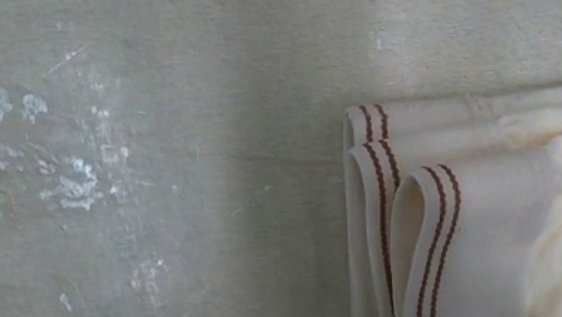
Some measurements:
the point at <100, 237> depth (from camera): 17 cm
the point at <486, 94> camera depth: 16 cm
farther object (the point at <143, 314> | the point at <400, 207>): the point at <143, 314>
the point at <185, 58> camera depth: 16 cm
